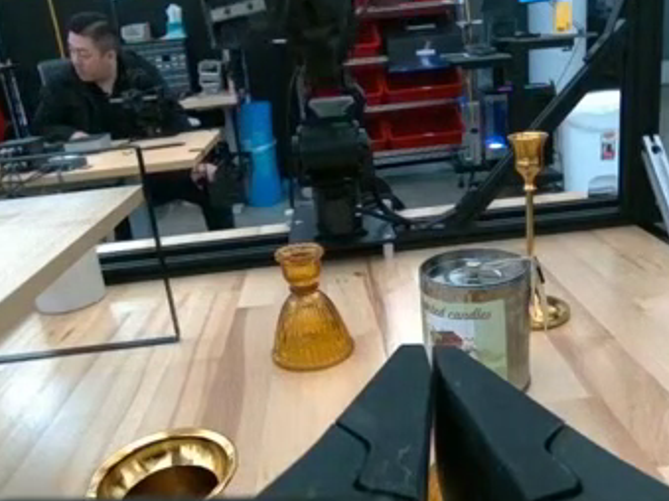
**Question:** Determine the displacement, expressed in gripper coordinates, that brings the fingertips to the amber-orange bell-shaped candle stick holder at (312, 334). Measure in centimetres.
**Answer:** It's 5.9 cm left, 16.8 cm down and 36.6 cm forward.

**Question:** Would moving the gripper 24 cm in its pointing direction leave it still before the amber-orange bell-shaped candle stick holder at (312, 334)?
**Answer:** Yep

